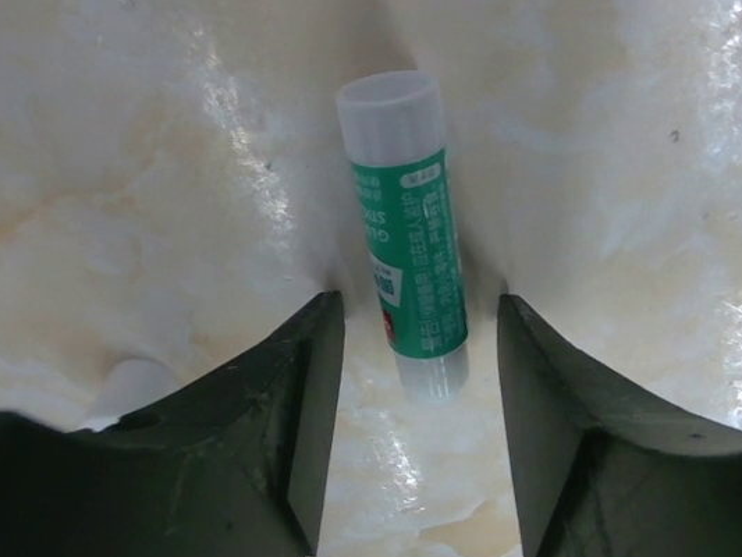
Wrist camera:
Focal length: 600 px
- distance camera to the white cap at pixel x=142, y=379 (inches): 6
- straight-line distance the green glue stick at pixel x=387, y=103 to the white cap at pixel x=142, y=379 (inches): 4
